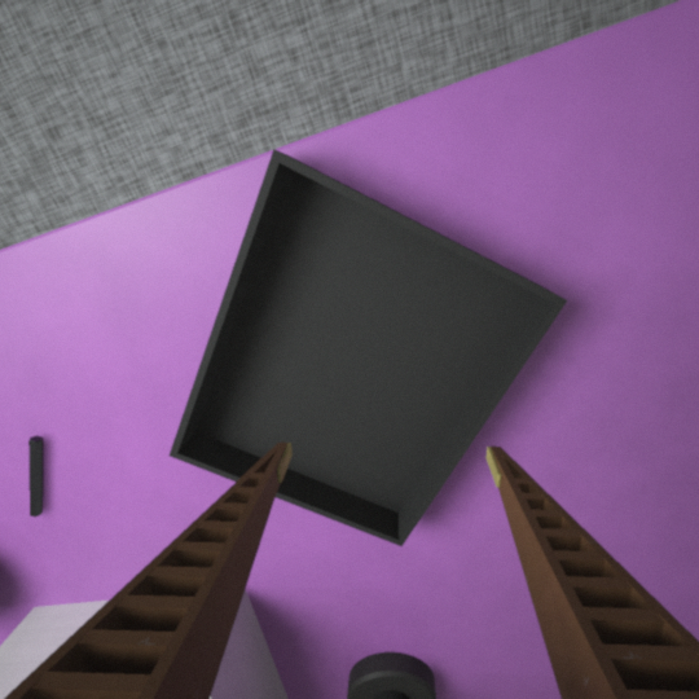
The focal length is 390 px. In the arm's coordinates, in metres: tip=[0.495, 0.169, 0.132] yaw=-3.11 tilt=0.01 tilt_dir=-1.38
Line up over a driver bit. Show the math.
Driver bit: pixel (35, 475)
Spot straight below the gripper: (390, 321)
Error right in the picture ≈ -0.285 m
Error up in the picture ≈ -0.131 m
Picture right, in the arm's axes = (cos(yaw), sin(yaw)) = (cos(-3.11), sin(-3.11)) = (-1.000, -0.032)
Picture up, in the arm's axes = (-sin(yaw), cos(yaw)) = (0.032, -1.000)
Move = error right × picture right + error up × picture up = -0.285 × (-1.000, -0.032) + (-0.131) × (0.032, -1.000) = (0.281, 0.140) m
Target = tip + move = (0.495, 0.169) + (0.281, 0.140) = (0.776, 0.309) m
Distance to move = √(0.281² + 0.140²) = 0.314 m
Lined up to begin with (within 0.02 m)? 0.314 ≥ 0.02, so no
